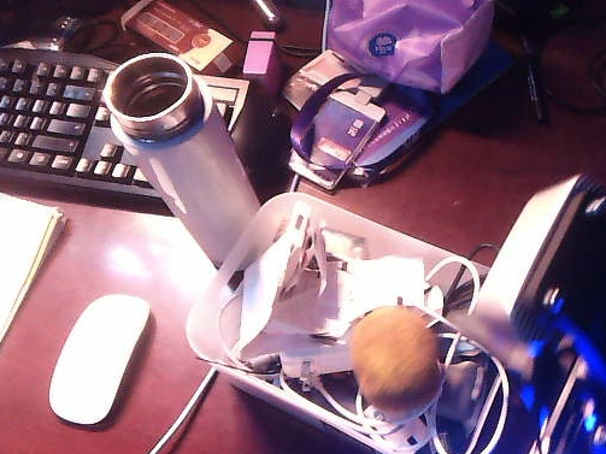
Measure how far the kiwi @ (394, 359) and the steel flask @ (176, 145) are from each other. (in centimeters)
19.4

Camera distance of the steel flask (centimeters)?
34.7

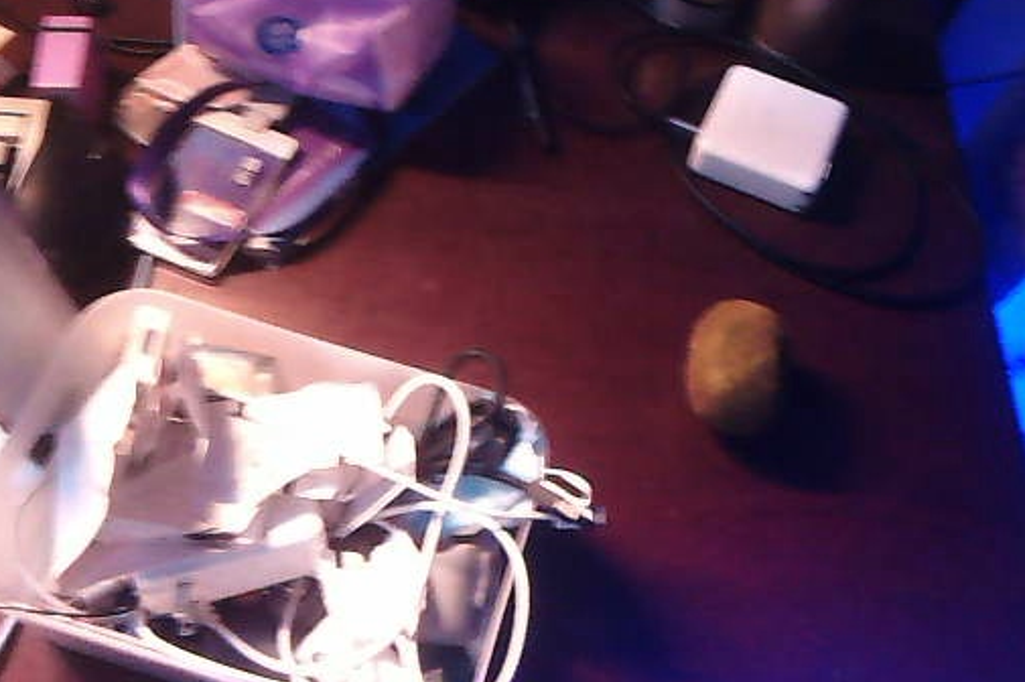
Measure how far the kiwi @ (735, 366) and the box @ (9, 482) are from each other. (in centimeters)
33.9

Camera distance of the box (centimeters)?
39.8

